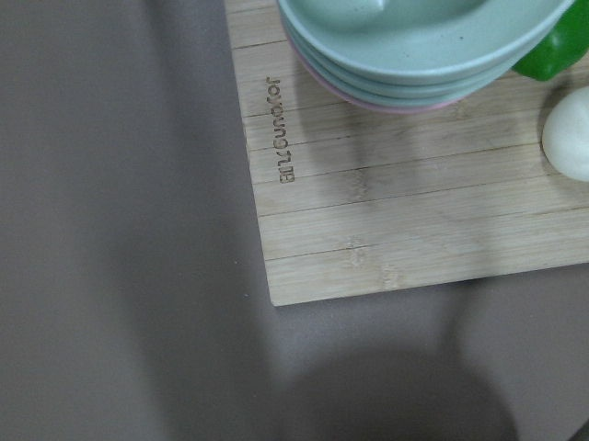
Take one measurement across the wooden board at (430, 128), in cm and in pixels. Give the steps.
Actual span: about 20.1 cm
Edges: (249, 153), (547, 113)
Span in the image = sqrt((547 - 249)^2 + (153 - 113)^2) = 301 px
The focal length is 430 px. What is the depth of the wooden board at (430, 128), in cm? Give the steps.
Depth = focal length * actual span / span in the image = 430 * 20.1 / 301 = 28.7 cm
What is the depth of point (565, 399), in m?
0.32
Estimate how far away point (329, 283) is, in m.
0.29
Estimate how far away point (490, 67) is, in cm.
17.5
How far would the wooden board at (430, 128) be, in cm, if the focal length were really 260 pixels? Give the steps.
Depth = focal length * actual span / span in the image = 260 * 20.1 / 301 = 17.4 cm
